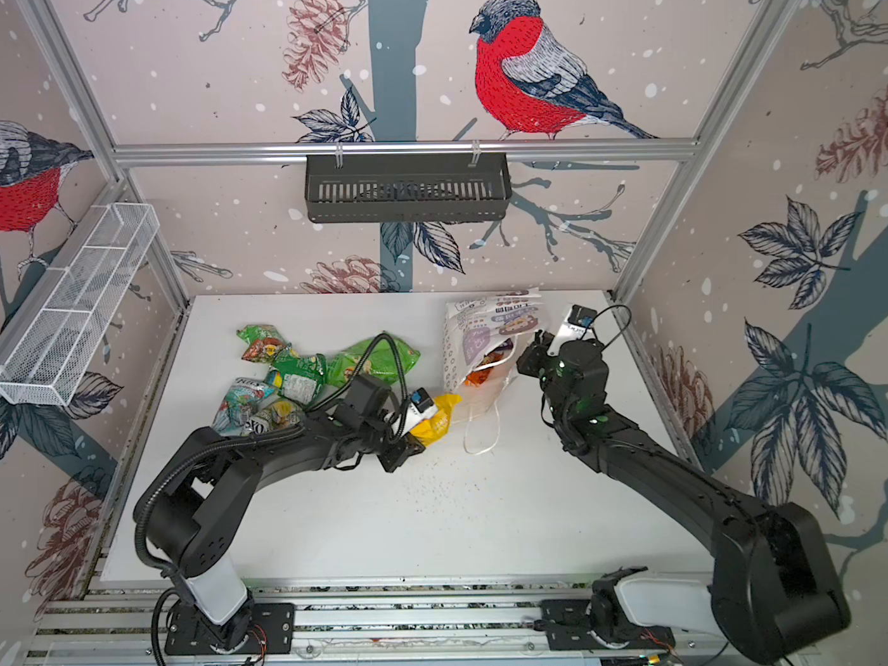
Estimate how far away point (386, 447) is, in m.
0.773
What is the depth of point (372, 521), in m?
0.861
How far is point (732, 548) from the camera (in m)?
0.420
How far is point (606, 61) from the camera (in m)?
0.847
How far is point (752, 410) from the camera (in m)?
0.822
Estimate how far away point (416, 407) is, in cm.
78.4
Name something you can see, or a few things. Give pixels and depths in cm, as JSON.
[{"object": "green red snack pack", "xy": [263, 342], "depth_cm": 105.6}, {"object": "white wire mesh basket", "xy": [42, 370], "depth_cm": 70.0}, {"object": "aluminium frame crossbar", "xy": [122, 153], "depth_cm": 93.4}]
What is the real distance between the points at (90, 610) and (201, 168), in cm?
86.3
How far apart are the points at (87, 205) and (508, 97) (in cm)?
84.8
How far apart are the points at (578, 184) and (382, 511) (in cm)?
81.6
